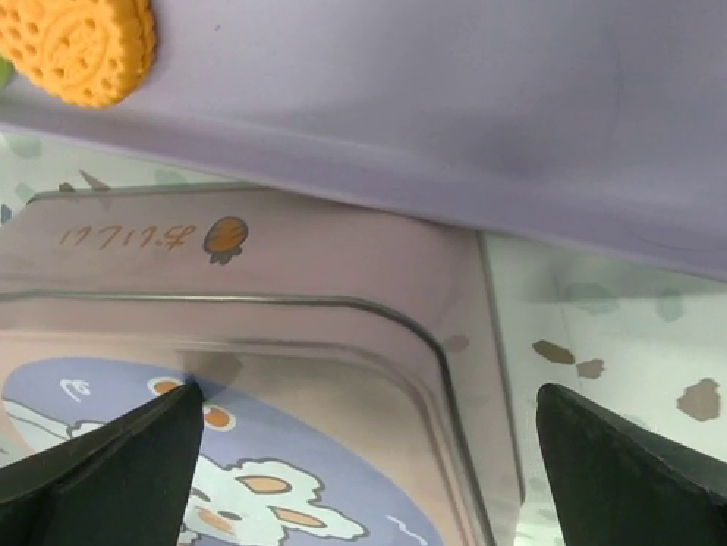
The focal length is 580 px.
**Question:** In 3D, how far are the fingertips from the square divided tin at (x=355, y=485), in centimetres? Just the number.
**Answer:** 2.7

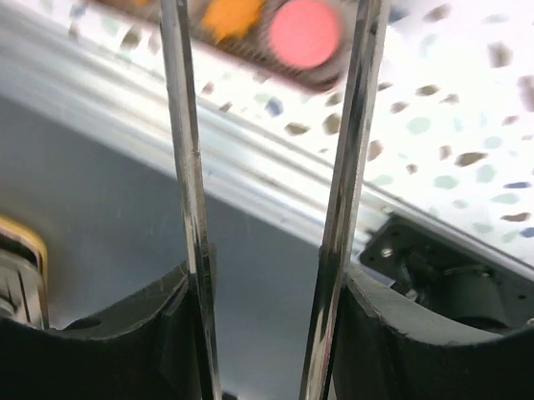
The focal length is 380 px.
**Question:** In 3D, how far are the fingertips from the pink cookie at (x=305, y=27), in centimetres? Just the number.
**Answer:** 16.8

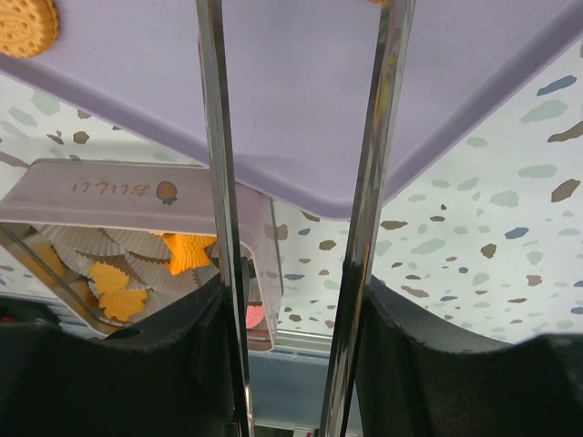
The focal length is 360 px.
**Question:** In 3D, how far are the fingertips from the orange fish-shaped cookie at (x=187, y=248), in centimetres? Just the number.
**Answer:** 12.0

